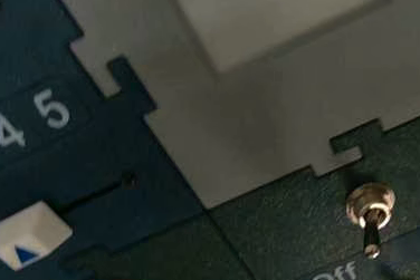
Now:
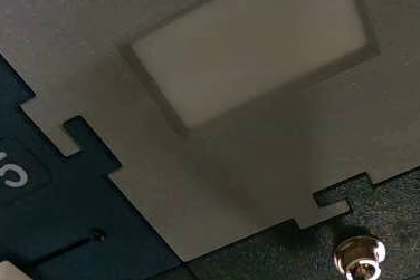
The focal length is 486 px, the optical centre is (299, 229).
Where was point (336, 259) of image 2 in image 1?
[349, 206]
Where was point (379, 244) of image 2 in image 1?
[388, 192]
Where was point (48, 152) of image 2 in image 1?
[90, 91]
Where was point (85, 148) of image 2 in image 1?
[124, 89]
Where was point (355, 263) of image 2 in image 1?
[367, 208]
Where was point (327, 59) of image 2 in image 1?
[347, 6]
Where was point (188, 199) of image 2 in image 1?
[215, 142]
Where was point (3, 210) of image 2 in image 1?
[43, 151]
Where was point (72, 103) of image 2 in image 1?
[117, 43]
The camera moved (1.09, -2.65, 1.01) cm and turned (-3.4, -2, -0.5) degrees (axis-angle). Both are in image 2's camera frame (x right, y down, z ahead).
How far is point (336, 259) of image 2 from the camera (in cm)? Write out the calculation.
In image 1: (349, 206)
Lens distortion: small
With the camera's turn undone = (349, 206) rotated by (3.4, 2, 0.5) degrees = (367, 177)
Shift in y = 177 - 259 = -82 px
Pixels from centre = 177 - 229 = -52 px
Depth = (focal length * move down - pixels from centre * move ahead) / shift = (486 * (-2.65) - (-52) * 1.01) / (-82) = (-1287.9 - (-52.52)) / (-82) = -1235.38 / (-82) = 15.1 cm
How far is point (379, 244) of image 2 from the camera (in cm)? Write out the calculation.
In image 1: (388, 192)
Lens distortion: small
With the camera's turn undone = (388, 192) rotated by (3.4, 2, 0.5) degrees = (407, 163)
Shift in y = 163 - 244 = -81 px
Pixels from centre = 163 - 229 = -66 px
Depth = (focal length * move down - pixels from centre * move ahead) / shift = (486 * (-2.65) - (-66) * 1.01) / (-81) = (-1287.9 - (-66.66)) / (-81) = -1221.24 / (-81) = 15.1 cm
